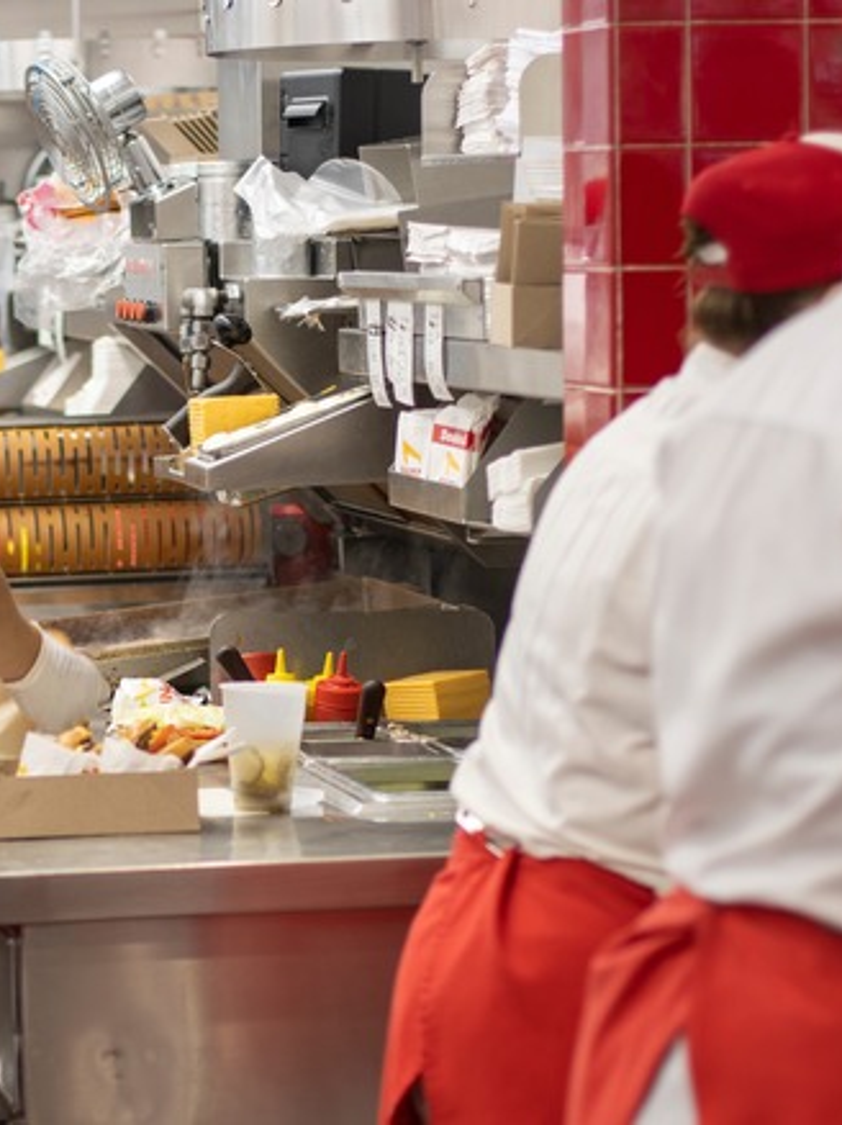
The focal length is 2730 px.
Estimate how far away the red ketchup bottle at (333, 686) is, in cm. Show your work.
Opposite edges: (343, 650), (343, 723)
Physical span ~ 10.1 cm
Span in the image = 723 - 650 = 73 px
Depth = focal length * physical span / span in the image = 2730 * 10.1 / 73 = 377.7 cm
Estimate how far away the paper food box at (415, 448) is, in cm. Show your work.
Opposite edges: (419, 409), (406, 476)
Physical span ~ 9.1 cm
Span in the image = sqrt((419 - 406)**2 + (476 - 409)**2) = 68 px
Depth = focal length * physical span / span in the image = 2730 * 9.1 / 68 = 365.3 cm
